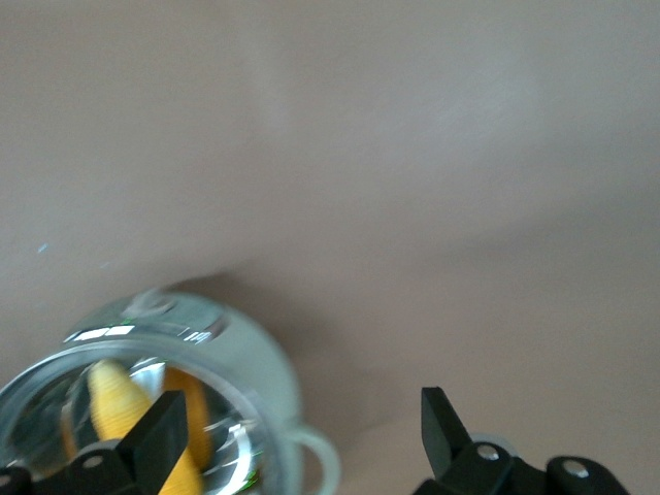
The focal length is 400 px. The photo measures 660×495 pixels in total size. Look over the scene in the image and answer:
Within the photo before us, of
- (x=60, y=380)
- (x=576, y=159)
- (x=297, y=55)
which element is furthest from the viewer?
(x=576, y=159)

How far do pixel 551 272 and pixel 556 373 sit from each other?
11.6 centimetres

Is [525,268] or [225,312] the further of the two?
[525,268]

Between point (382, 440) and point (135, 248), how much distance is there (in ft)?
1.097

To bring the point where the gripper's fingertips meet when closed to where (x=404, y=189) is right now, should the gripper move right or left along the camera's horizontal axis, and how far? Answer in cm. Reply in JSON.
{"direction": "right", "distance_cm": 8.4}

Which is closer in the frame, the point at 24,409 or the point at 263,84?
the point at 24,409

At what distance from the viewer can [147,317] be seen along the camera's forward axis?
0.308m

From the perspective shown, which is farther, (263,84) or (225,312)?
(263,84)

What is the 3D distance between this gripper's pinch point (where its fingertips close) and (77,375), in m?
0.239

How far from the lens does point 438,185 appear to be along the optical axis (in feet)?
1.339

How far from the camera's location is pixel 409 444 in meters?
0.443

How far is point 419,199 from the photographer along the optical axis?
16.10 inches

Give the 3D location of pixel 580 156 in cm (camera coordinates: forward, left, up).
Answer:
(41.1, -25.8, 9.7)

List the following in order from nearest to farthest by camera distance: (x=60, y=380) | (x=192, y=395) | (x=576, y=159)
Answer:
(x=60, y=380)
(x=192, y=395)
(x=576, y=159)

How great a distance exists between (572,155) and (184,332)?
0.411 m

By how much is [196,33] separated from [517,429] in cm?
53.6

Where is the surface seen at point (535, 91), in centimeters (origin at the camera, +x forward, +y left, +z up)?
(40.1, -20.6, 16.0)

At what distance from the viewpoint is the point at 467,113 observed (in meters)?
0.400

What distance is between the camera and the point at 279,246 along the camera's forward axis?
40.8 cm

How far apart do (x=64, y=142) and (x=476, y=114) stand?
1.339 ft

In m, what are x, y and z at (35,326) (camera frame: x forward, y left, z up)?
(0.404, 0.304, -0.079)

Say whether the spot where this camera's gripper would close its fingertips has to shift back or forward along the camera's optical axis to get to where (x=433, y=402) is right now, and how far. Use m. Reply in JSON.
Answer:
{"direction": "back", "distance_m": 0.029}

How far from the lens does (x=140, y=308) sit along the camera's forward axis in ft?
1.040

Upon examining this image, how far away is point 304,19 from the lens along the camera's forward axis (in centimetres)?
38.1

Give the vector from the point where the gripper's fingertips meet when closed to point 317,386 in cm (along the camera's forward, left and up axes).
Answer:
(26.5, 0.6, -8.8)

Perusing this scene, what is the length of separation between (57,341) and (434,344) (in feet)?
1.296

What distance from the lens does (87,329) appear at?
29.3 centimetres
